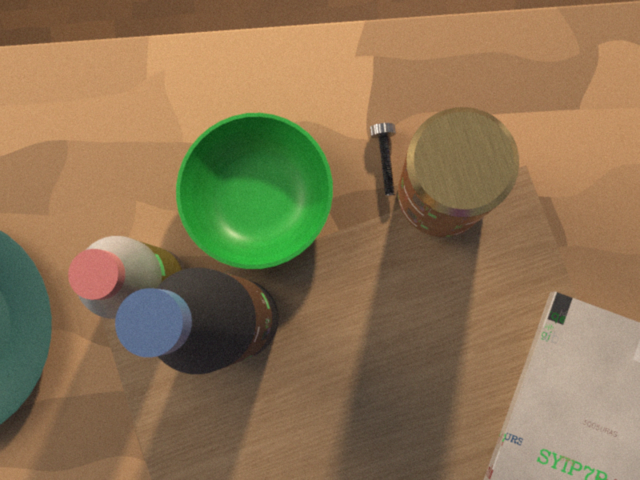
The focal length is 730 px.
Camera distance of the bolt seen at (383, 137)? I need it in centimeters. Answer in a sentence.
In this image, the depth of the bolt seen at (383, 137) is roughly 54.5 centimetres.
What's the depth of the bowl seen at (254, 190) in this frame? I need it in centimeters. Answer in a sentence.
The bowl seen at (254, 190) is at a depth of 55.4 centimetres.
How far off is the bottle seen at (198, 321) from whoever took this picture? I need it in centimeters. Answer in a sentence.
The bottle seen at (198, 321) is at a depth of 35.0 centimetres.
